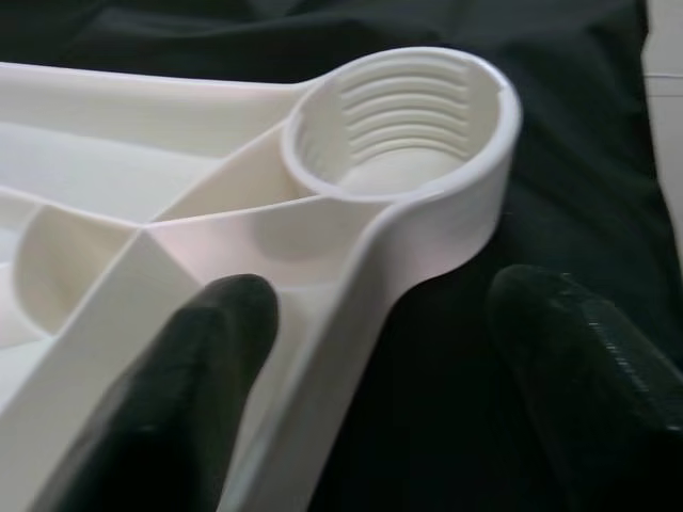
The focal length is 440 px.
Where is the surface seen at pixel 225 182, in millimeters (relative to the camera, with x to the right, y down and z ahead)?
(-35, -22, 126)

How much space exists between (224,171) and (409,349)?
7.3cm

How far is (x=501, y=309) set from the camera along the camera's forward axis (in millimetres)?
92

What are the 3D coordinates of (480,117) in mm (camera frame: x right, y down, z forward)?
(42, -43, 134)

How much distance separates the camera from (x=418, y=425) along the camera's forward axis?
105 millimetres

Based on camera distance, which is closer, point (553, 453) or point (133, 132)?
point (553, 453)

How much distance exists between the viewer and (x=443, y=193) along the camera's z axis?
0.336 ft

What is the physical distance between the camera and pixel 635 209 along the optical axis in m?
0.143

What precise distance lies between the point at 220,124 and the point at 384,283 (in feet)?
0.325

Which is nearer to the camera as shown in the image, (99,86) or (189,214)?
(189,214)

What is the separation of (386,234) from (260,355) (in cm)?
4.0

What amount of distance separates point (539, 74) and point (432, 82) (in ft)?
0.165

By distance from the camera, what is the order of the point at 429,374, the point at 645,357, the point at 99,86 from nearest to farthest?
the point at 645,357
the point at 429,374
the point at 99,86

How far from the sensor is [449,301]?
12.6cm

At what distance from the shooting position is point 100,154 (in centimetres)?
19.7

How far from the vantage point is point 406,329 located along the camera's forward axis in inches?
4.90

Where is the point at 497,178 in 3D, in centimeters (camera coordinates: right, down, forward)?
(3.9, -2.0, 11.1)

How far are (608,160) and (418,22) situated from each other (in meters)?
0.095

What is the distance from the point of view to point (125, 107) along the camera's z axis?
0.185m

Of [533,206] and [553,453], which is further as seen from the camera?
[533,206]

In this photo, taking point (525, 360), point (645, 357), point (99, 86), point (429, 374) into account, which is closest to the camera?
point (645, 357)

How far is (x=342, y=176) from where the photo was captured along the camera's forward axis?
156mm

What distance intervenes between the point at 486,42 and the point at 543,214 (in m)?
0.077
